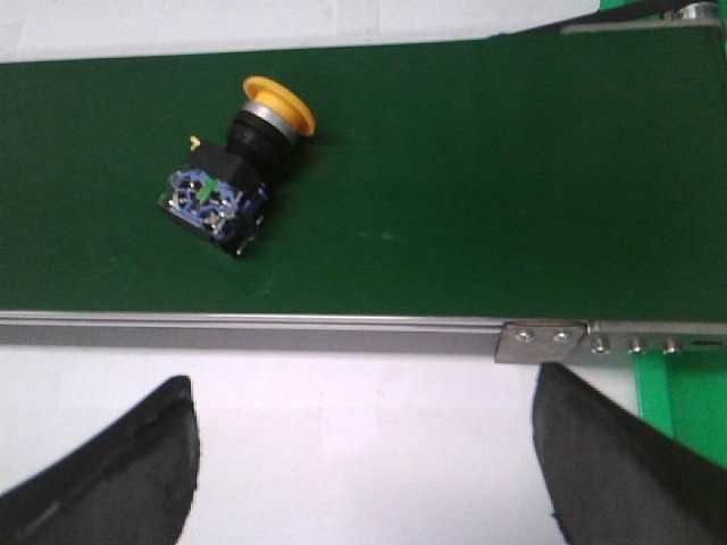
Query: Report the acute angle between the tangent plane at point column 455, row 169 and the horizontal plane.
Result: 0 degrees.
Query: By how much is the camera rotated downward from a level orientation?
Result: 69 degrees.
